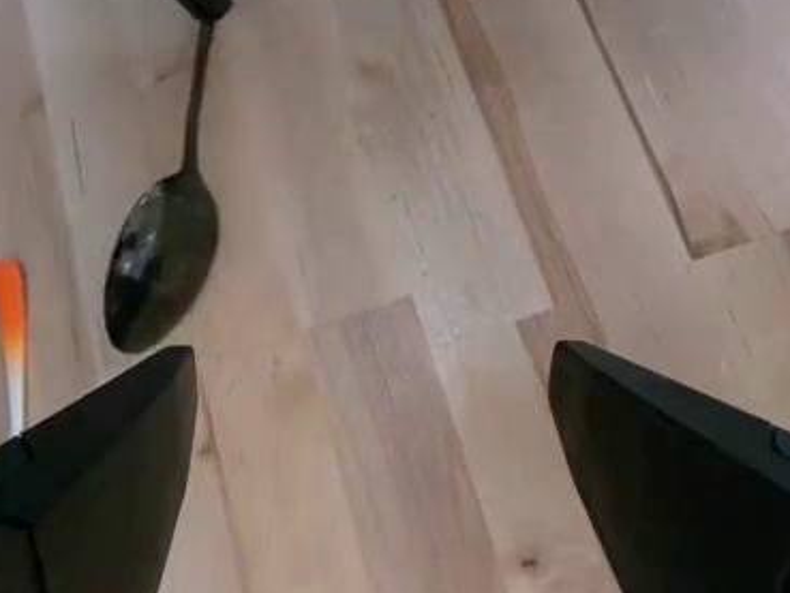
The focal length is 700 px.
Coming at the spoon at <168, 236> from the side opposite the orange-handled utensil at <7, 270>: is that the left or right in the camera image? right
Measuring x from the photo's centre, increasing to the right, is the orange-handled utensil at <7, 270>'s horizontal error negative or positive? negative
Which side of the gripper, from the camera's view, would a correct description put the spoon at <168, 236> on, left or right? left
